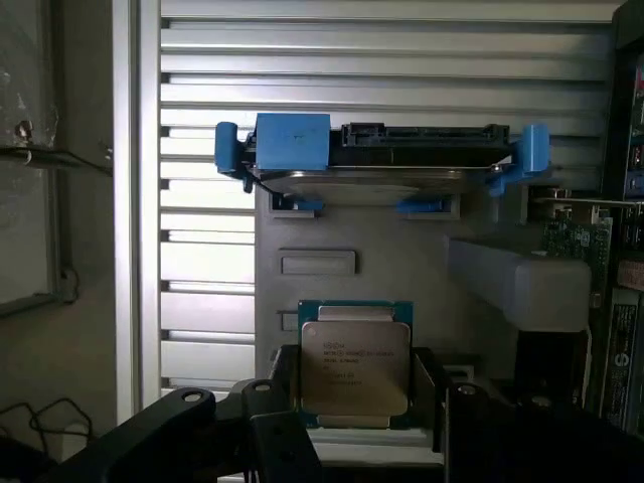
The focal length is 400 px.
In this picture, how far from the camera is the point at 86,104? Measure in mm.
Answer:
1102 mm
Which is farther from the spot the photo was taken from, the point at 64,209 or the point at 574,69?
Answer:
the point at 64,209
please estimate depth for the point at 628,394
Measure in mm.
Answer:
281 mm
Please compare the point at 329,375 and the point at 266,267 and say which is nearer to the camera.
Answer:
the point at 329,375
